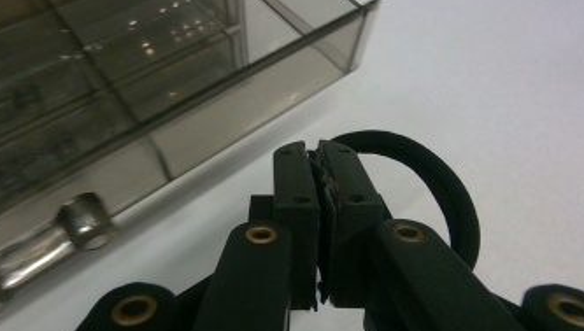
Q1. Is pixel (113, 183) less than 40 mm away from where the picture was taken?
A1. No

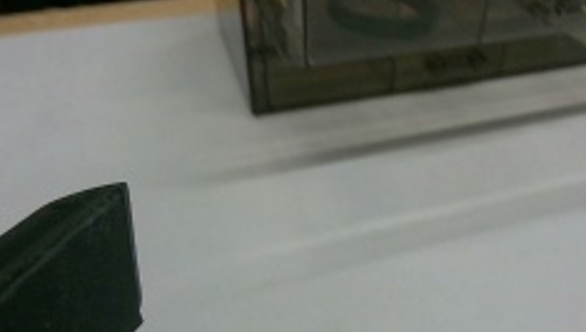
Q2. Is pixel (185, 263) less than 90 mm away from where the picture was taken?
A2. No

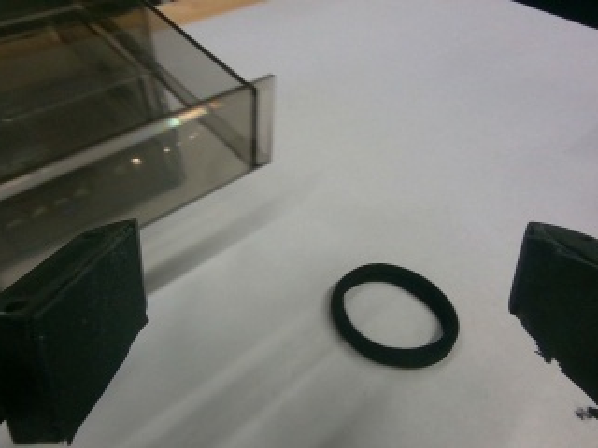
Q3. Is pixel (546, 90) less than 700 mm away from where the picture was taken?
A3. Yes

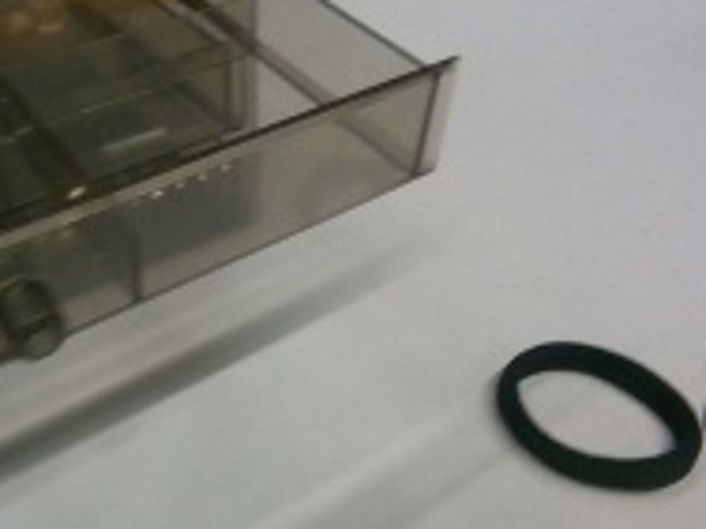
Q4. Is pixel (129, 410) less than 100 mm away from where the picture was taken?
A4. No

